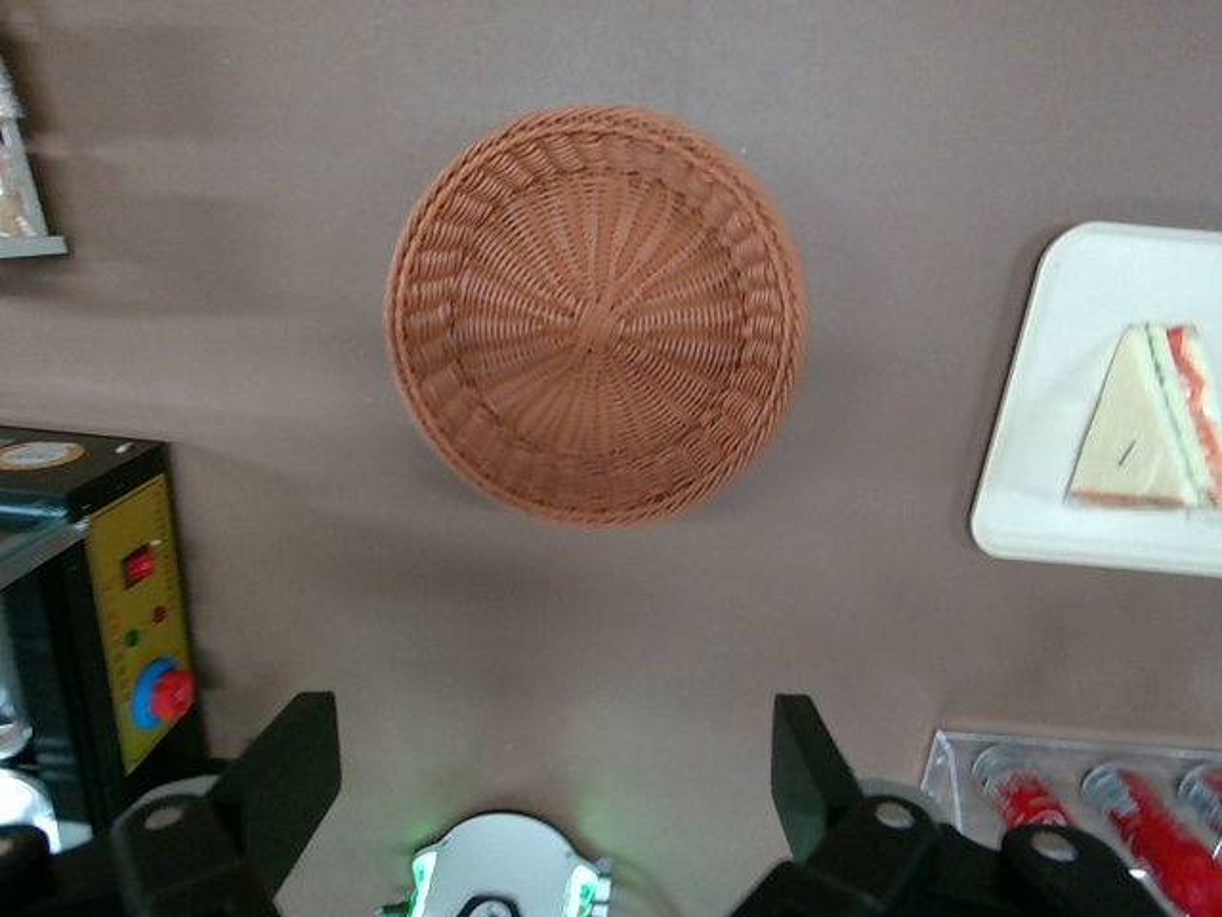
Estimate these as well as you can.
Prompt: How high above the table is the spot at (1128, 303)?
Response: Its height is 0.0 centimetres.

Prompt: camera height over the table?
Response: The camera is at 57.1 centimetres.

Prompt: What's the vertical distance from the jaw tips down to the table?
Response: I'd estimate 43.6 centimetres.

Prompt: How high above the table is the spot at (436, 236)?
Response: It's 4.3 centimetres up.

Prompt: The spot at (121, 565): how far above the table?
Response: It's 8.2 centimetres up.

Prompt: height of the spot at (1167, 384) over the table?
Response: Its height is 3.5 centimetres.

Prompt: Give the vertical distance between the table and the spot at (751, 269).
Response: Its height is 3.3 centimetres.

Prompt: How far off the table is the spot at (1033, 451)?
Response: It's 0.0 centimetres up.

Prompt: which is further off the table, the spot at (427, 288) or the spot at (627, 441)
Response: It's the spot at (427, 288).

